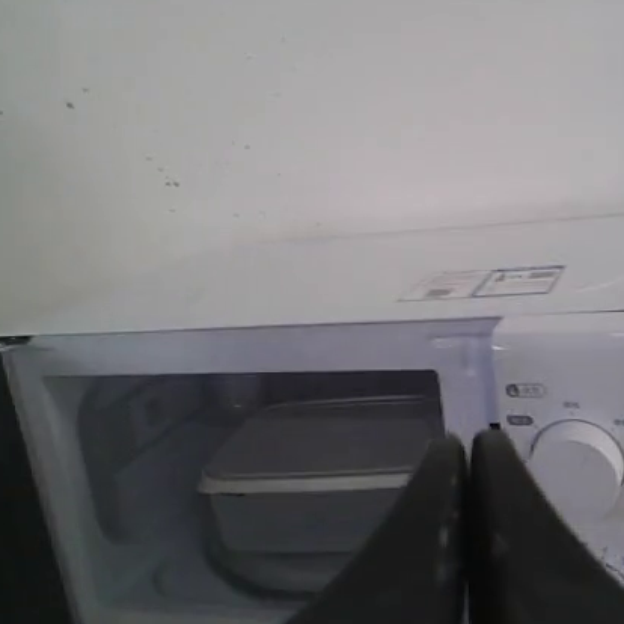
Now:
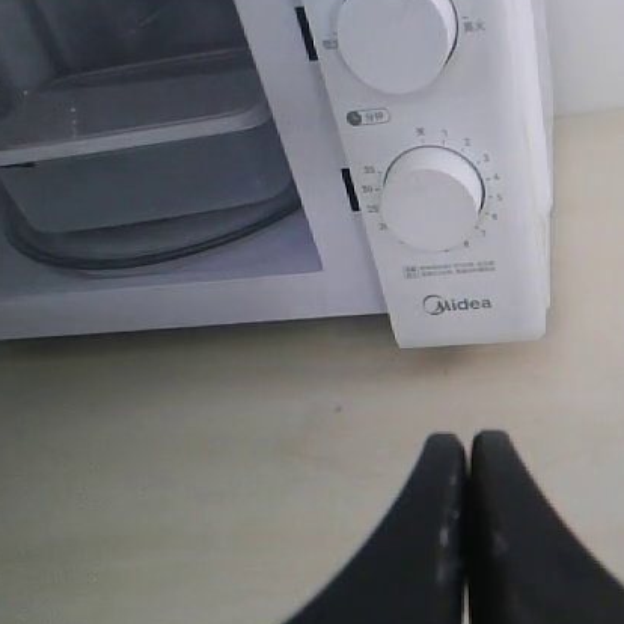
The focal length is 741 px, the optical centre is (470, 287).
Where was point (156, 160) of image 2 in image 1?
[340, 501]
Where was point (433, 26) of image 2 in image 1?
[606, 475]
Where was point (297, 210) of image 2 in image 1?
hidden
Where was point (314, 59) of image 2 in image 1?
hidden
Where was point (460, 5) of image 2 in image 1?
out of view
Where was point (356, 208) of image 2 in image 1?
hidden
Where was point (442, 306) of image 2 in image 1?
out of view
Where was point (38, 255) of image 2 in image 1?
[226, 574]
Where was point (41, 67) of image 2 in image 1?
[253, 387]
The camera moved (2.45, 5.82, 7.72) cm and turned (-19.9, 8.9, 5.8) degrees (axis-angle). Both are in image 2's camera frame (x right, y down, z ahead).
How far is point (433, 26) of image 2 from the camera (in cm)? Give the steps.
Match in image 1: (606, 475)
Lens distortion: small
Corrected for the turn = (606, 475) rotated by (19.9, -8.9, -5.8) degrees = (491, 204)
Shift in y = 204 - 26 = 178 px
Pixels from centre = 204 - 287 = -83 px
Depth = (focal length * move down - pixels from centre * move ahead) / shift = (741 * 5.82 - (-83) * 7.72) / 178 = (4312.62 - (-640.76)) / 178 = 4953.38 / 178 = 27.8 cm
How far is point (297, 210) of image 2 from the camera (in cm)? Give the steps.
Match in image 1: hidden, so can't triangulate
Estimated depth: about 48.4 cm
